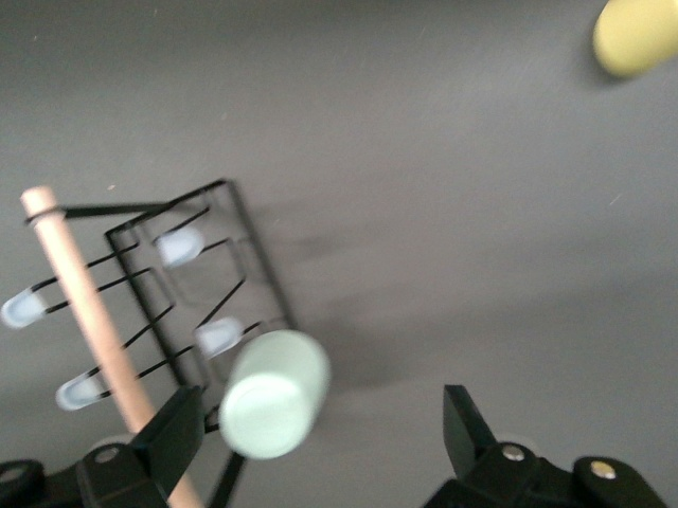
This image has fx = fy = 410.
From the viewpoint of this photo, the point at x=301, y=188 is 15.6 inches away.
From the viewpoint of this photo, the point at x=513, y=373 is 16.8 inches away.
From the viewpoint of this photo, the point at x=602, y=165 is 15.8 inches away.
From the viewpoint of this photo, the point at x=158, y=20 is 14.8 inches away.
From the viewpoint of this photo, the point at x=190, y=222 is 15.7 inches away.
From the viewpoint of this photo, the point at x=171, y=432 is 4.9 inches away.
